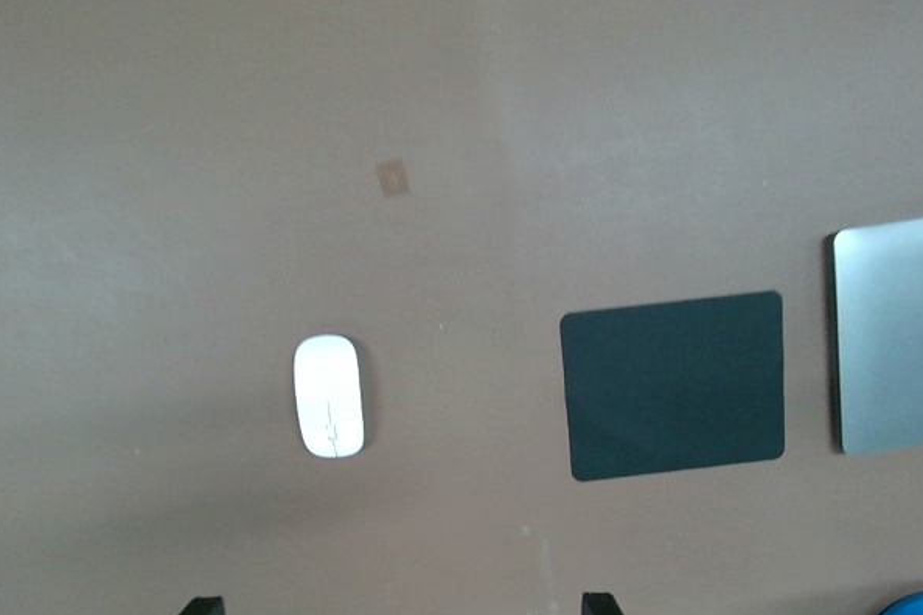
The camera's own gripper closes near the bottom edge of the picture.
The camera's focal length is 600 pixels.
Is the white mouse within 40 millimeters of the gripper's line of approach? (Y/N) N
